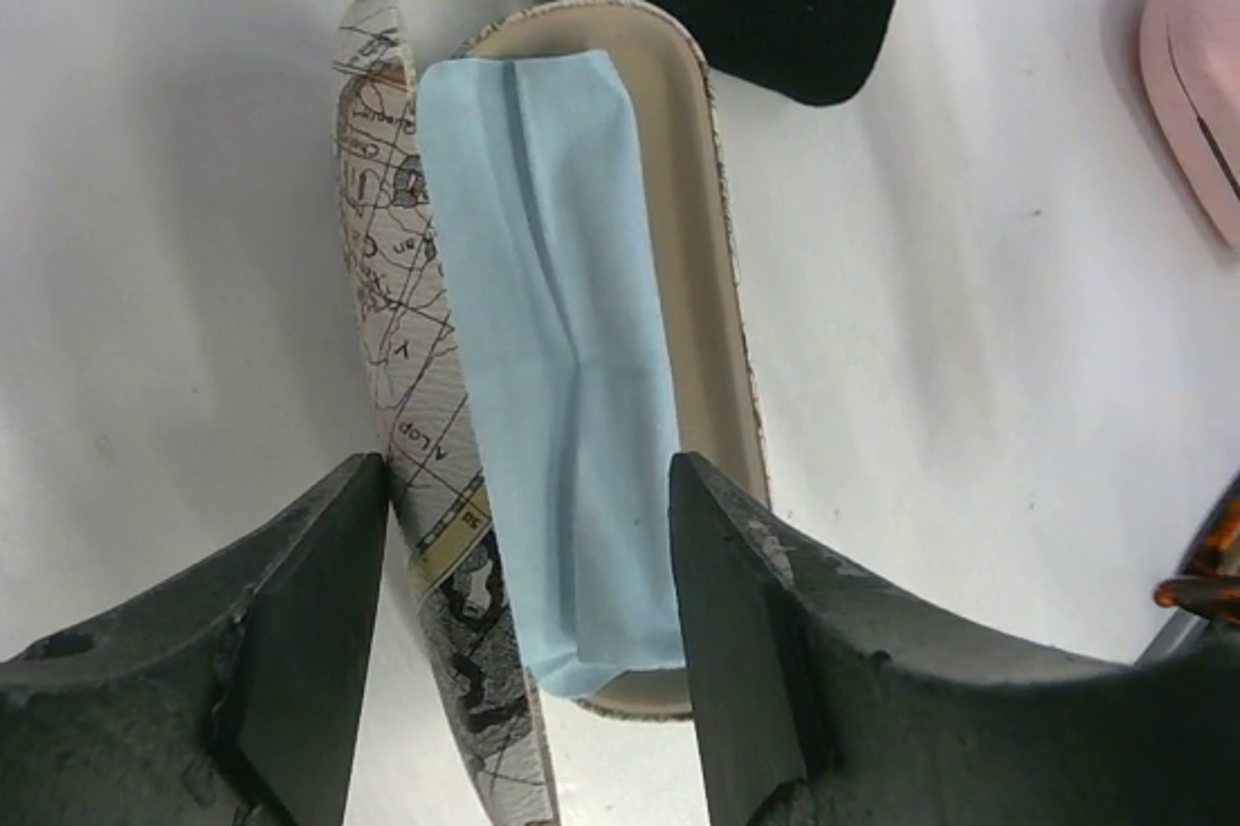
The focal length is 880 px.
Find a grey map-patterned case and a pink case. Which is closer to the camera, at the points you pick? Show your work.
Grey map-patterned case: pixel (400, 301), depth ~ 13.5 cm
Pink case: pixel (1189, 48), depth ~ 31.7 cm
Compare the depths: 13.5 < 31.7
Closer: grey map-patterned case
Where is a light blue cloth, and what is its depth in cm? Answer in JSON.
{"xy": [526, 142], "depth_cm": 16.9}
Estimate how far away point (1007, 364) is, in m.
0.31
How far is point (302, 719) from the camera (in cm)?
9.0
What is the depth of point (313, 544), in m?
0.10
